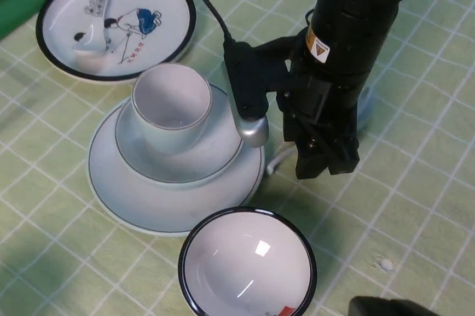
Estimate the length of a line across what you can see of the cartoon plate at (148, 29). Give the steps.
Real size ≈ 17.5 cm
Edge pixels: (37, 41), (189, 41)
Size in pixels = 189 - 37 = 152 px
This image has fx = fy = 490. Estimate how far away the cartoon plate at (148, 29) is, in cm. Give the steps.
Depth = focal length * real size / size in pixels = 490 * 17.5 / 152 = 56.4 cm
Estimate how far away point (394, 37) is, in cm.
58.4
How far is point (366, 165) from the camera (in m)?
0.503
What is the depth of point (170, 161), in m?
0.487
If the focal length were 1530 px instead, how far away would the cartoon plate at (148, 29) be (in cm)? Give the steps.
Depth = focal length * real size / size in pixels = 1530 * 17.5 / 152 = 176.2 cm
